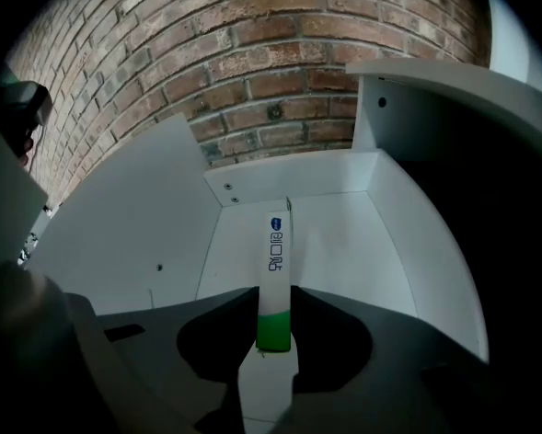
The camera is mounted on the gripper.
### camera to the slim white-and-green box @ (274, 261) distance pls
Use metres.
~0.103 m.

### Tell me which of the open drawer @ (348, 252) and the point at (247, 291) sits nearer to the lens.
The point at (247, 291).

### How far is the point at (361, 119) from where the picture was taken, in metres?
~0.164 m.

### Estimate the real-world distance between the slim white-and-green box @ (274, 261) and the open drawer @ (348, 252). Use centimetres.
~12.8 cm.

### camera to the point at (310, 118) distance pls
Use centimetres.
~27.6 cm.

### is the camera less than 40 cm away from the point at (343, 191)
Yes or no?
Yes.

